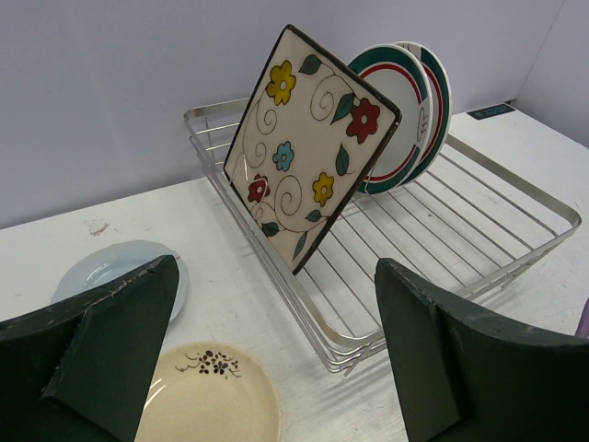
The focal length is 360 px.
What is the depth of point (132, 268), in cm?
43.9
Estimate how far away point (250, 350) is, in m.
0.376
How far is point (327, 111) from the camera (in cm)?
36.9
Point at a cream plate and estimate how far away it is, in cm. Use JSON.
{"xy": [207, 405], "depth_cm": 33.5}
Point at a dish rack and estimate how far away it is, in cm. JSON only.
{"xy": [515, 230], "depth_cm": 50.6}
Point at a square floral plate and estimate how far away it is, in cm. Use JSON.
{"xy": [308, 147], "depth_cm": 39.0}
